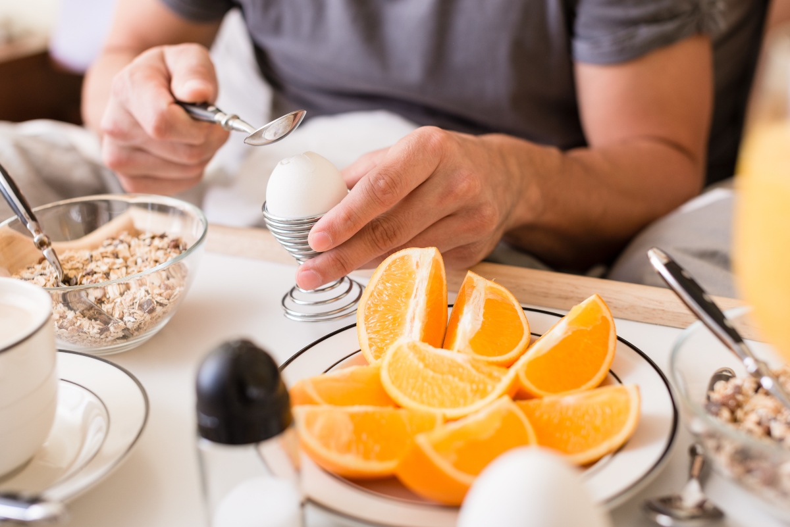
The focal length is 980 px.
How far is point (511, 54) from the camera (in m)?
0.79
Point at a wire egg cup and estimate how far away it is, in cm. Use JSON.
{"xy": [320, 297], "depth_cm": 58.3}
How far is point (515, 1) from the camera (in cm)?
76.8
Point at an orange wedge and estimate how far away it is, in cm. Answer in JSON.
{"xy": [359, 436], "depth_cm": 41.4}
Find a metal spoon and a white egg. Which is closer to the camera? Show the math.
Metal spoon: pixel (244, 126), depth ≈ 59.1 cm
White egg: pixel (304, 187), depth ≈ 52.3 cm
Compare the depths: 52.3 < 59.1
Answer: white egg
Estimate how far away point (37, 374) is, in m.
0.41
